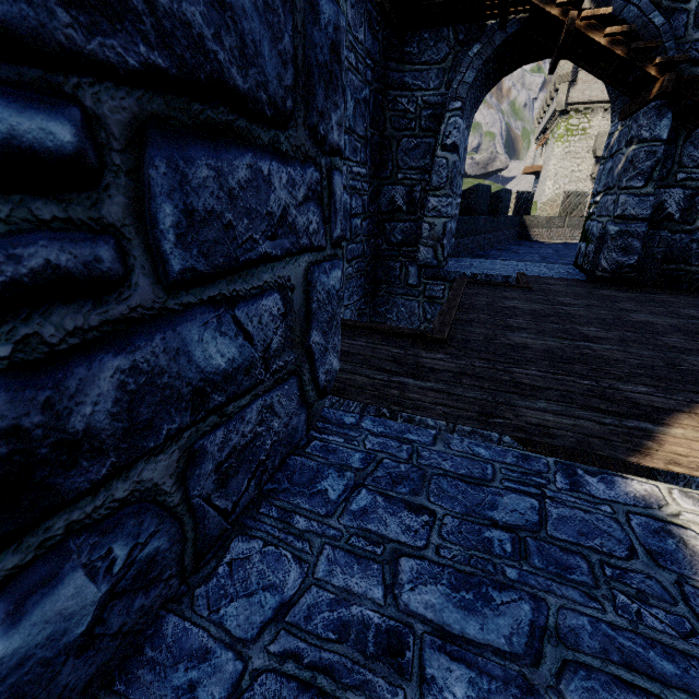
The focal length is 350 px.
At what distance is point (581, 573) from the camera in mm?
1291

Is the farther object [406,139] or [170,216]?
[406,139]

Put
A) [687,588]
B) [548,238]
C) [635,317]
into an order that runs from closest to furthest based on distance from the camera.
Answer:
[687,588], [635,317], [548,238]

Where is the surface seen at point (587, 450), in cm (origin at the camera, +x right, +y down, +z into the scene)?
(133, 56, 195)

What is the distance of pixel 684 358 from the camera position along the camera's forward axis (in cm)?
321

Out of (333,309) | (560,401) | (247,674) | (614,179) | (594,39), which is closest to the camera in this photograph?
(247,674)

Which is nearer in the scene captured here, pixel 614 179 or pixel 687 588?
pixel 687 588

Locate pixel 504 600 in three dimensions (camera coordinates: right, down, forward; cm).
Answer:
(53, 86, 120)

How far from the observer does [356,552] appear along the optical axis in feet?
4.42

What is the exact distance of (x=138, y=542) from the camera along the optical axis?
0.98 metres

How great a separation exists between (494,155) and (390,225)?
84.3 meters

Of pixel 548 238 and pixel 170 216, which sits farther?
pixel 548 238

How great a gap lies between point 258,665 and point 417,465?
1059 mm

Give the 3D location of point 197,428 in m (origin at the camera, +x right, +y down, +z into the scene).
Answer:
(-0.49, 0.26, 1.13)

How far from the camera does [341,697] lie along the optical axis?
95 cm

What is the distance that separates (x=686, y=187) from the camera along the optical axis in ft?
18.7

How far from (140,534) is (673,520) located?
2.09 meters

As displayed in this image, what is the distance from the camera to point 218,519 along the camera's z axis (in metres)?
1.33

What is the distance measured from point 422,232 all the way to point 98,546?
7306 mm

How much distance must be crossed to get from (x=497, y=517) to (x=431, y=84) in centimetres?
752

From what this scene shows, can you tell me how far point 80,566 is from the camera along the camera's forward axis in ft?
2.73

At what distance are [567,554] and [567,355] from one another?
2302mm

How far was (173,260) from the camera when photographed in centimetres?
94
